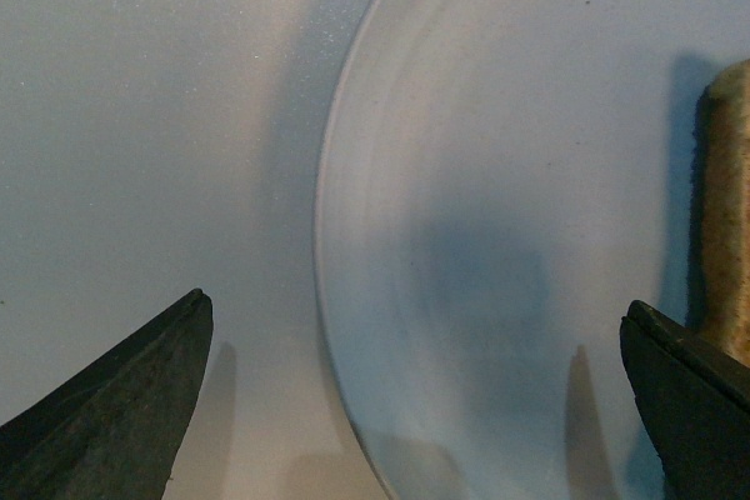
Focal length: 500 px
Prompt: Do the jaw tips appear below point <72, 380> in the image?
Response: No.

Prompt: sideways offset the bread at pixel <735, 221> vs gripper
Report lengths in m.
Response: 0.076 m right or so.

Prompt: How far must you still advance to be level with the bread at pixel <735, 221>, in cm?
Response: Around 2.0 cm to go.

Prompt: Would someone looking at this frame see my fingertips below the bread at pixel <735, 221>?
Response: Yes.

